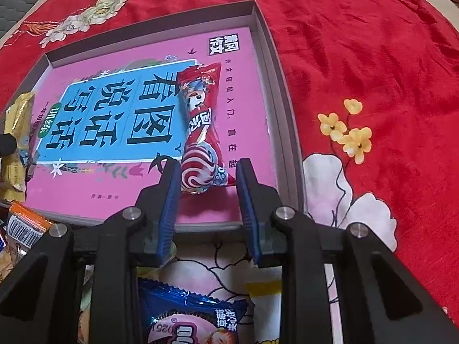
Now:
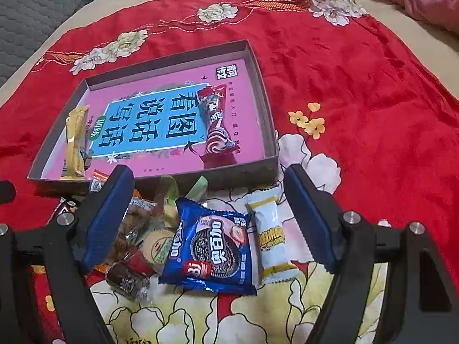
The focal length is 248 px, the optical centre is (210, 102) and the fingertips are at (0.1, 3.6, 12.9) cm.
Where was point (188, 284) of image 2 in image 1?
out of view
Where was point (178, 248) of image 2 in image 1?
out of view
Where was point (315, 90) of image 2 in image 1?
[353, 80]
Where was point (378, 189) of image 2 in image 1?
[446, 262]
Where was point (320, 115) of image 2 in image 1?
[364, 122]
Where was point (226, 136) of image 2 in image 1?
[213, 161]
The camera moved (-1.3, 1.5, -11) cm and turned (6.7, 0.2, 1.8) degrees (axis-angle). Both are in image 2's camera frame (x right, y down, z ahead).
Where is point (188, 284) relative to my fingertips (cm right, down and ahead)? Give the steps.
In image 1: out of view, so can't triangulate
Depth by eye: about 14.3 cm
Right of the camera: about -1.6 cm
Down from the camera: about 13.1 cm
Offset = (right, down, depth) - fingertips = (-1.6, 13.1, 14.3) - (0.1, 3.6, 12.9) = (-1.7, 9.5, 1.4) cm
Between the fingers? no
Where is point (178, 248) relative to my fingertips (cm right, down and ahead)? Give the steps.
In image 1: out of view, so can't triangulate
Depth by eye: about 15.5 cm
Right of the camera: about -2.3 cm
Down from the camera: about 10.5 cm
Offset = (right, down, depth) - fingertips = (-2.3, 10.5, 15.5) - (0.1, 3.6, 12.9) = (-2.4, 6.9, 2.6) cm
Between the fingers? no
